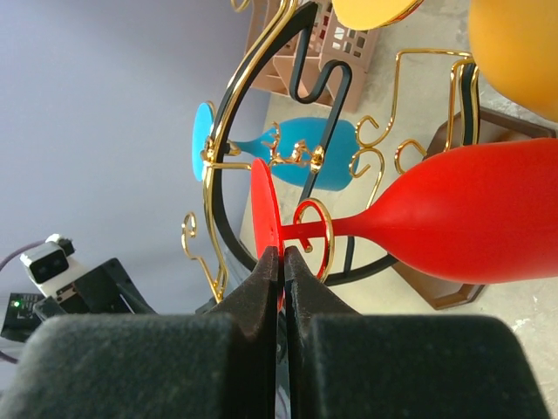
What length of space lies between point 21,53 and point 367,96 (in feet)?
2.064

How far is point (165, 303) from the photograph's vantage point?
3.164 ft

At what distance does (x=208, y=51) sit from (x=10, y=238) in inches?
23.33

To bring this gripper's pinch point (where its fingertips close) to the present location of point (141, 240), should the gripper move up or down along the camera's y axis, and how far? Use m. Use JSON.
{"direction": "down", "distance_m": 0.051}

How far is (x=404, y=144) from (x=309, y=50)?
9.81 inches

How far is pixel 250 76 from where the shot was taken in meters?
0.221

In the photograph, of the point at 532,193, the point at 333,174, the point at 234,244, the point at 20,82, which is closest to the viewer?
the point at 532,193

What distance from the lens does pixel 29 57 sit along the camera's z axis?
0.628 metres

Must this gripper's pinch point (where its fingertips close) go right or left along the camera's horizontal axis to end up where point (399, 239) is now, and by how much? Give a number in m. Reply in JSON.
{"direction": "right", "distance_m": 0.058}

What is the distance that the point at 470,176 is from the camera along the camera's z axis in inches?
6.26

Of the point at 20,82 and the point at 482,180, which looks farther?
the point at 20,82

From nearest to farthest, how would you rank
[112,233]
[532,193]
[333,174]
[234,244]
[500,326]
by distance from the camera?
[500,326] → [532,193] → [234,244] → [333,174] → [112,233]

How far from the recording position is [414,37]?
1.489 feet

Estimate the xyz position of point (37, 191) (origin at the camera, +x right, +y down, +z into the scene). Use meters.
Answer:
(-0.526, -0.048, 0.717)

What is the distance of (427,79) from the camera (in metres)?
0.432

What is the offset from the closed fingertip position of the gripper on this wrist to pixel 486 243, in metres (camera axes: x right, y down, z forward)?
(0.093, -0.003, 0.005)

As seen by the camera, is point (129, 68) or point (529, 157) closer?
point (529, 157)

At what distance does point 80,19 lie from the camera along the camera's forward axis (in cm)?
64.0

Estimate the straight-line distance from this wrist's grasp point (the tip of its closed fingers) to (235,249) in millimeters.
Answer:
134

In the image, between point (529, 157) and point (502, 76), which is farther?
point (502, 76)

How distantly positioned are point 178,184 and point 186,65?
277 mm

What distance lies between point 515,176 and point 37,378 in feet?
0.580

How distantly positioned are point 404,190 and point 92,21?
735 mm

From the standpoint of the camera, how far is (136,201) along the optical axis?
32.24 inches

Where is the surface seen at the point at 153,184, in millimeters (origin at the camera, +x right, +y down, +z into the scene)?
(-315, -71, 822)

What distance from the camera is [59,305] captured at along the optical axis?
422 mm

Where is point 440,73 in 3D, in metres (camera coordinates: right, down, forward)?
(0.191, -0.172, 0.415)
